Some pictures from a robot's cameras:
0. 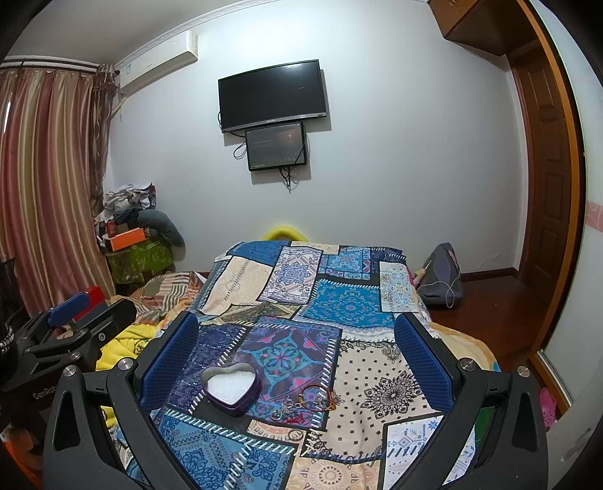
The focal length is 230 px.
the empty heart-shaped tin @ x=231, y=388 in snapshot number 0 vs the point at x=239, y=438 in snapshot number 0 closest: the point at x=239, y=438 in snapshot number 0
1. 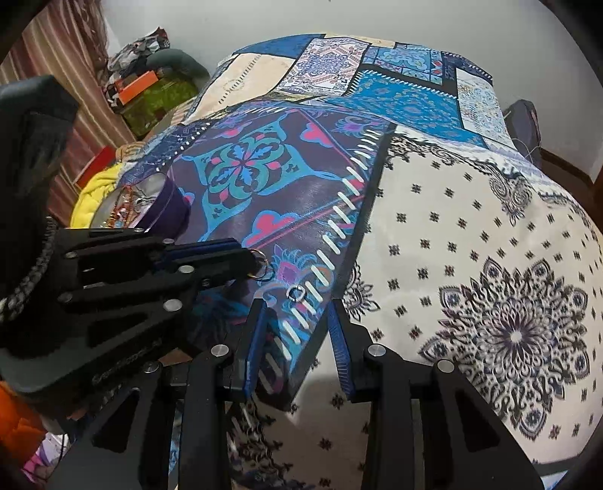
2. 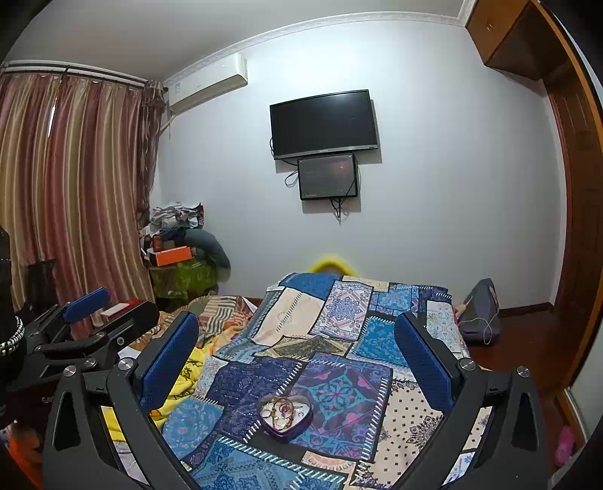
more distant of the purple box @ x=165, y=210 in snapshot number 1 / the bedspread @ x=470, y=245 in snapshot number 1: the purple box
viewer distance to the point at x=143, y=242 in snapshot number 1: 11 centimetres
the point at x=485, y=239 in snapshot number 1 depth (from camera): 11 centimetres
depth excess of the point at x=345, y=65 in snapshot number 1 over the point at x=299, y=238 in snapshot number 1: 26 centimetres
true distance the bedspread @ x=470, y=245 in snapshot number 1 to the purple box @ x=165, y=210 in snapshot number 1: 21 centimetres
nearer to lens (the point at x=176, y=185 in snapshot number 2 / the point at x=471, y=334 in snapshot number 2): the point at x=471, y=334 in snapshot number 2
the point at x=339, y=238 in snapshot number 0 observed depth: 163 centimetres
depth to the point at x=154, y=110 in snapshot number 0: 150 centimetres
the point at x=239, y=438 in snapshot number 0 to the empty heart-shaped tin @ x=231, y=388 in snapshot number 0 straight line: 9 centimetres
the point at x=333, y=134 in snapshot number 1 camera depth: 17 centimetres
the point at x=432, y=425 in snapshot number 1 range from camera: 5 centimetres
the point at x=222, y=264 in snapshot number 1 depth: 12 centimetres
